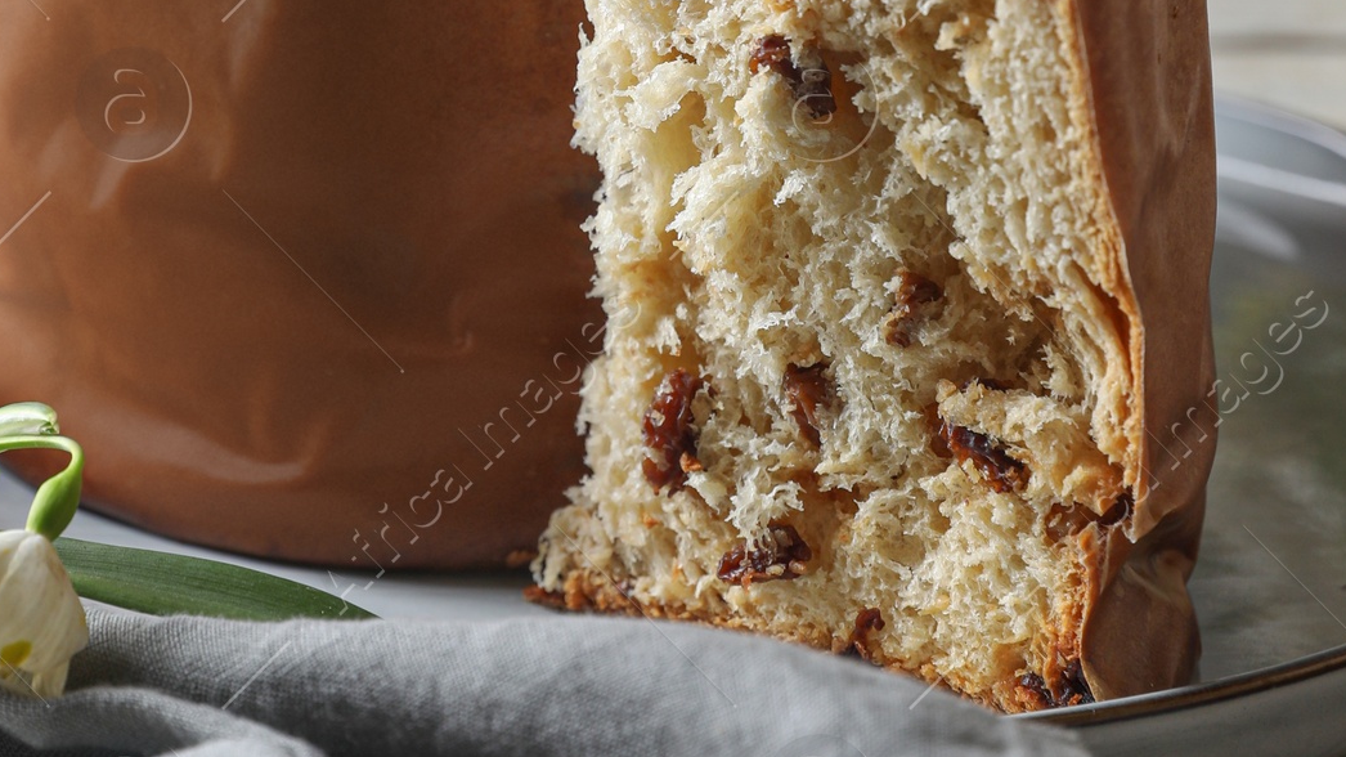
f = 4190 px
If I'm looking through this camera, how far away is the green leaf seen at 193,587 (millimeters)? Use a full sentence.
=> The distance between the lens and the green leaf seen at 193,587 is 503 mm.
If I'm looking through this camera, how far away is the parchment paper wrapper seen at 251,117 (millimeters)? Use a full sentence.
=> The distance between the lens and the parchment paper wrapper seen at 251,117 is 530 mm.
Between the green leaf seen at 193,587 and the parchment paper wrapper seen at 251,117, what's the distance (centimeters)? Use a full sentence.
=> The straight-line distance between the green leaf seen at 193,587 and the parchment paper wrapper seen at 251,117 is 6.1 cm.
